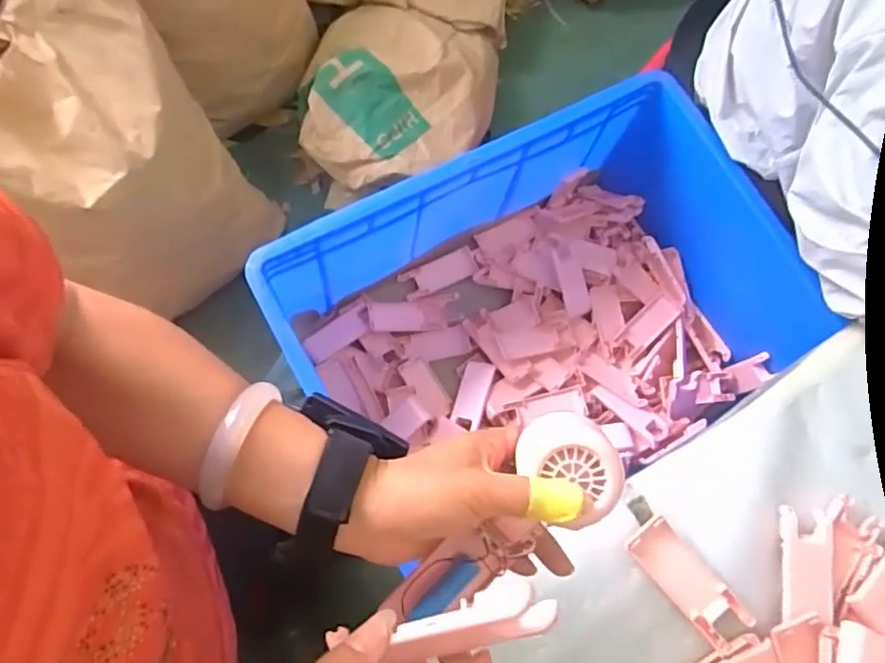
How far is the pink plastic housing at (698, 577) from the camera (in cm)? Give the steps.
Opposite edges: (638, 529), (742, 645)
True size ≈ 12.2 cm
Apparent size = √((742 - 638)² + (645 - 529)²) = 156 px
Focal length ≈ 630 px
Distance from the camera = focal length · true size / apparent size = 630 · 12.2 / 156 = 49.3 cm
